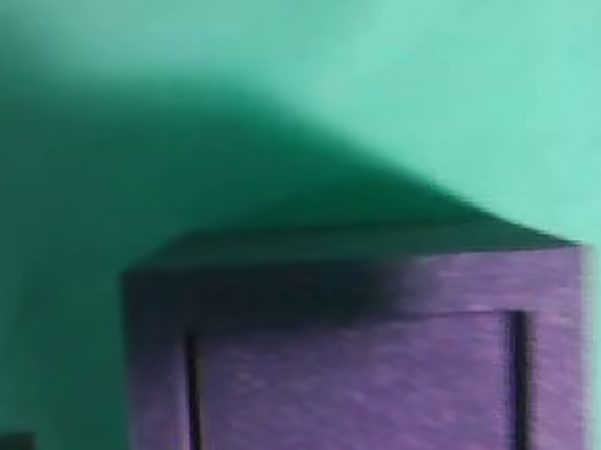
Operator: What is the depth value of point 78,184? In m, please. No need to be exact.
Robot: Roughly 0.26 m
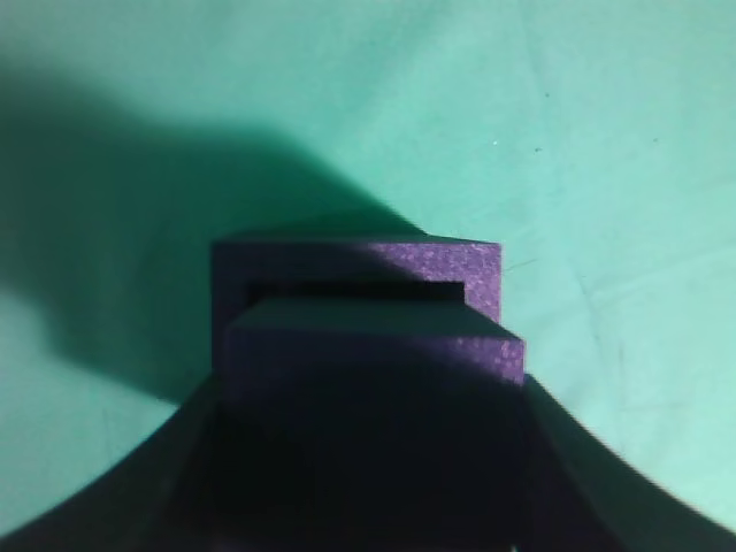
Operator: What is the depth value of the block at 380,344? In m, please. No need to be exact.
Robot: Roughly 0.11 m
